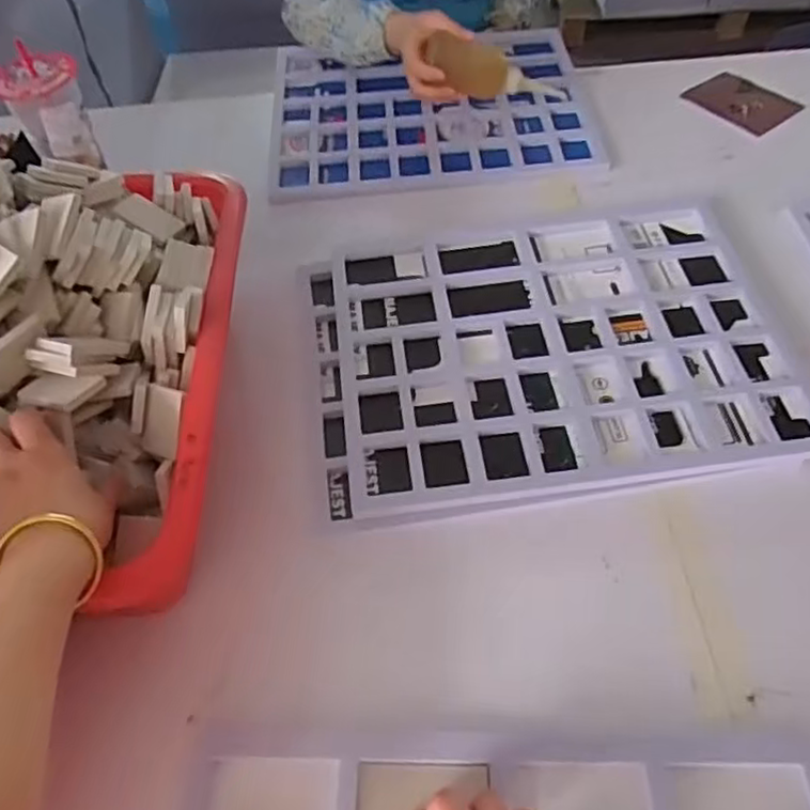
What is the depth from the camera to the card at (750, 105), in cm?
94.7
